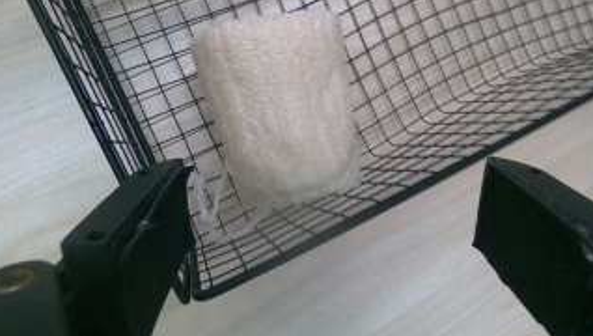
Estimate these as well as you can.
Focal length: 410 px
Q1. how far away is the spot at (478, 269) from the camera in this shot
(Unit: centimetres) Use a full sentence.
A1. The spot at (478, 269) lies at roughly 25.5 cm from the camera.

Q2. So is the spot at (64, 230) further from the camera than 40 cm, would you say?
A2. No.

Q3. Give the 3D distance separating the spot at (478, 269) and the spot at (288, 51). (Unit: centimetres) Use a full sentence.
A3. Taking depth into account, the spot at (478, 269) and the spot at (288, 51) are 19.0 cm apart.

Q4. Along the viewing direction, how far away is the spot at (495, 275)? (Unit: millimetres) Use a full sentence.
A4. The distance from the camera to the spot at (495, 275) is 259 mm.

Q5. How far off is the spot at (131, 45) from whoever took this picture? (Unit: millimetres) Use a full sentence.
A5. From the lens, the spot at (131, 45) is about 196 mm away.

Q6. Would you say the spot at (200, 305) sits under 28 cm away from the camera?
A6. Yes.

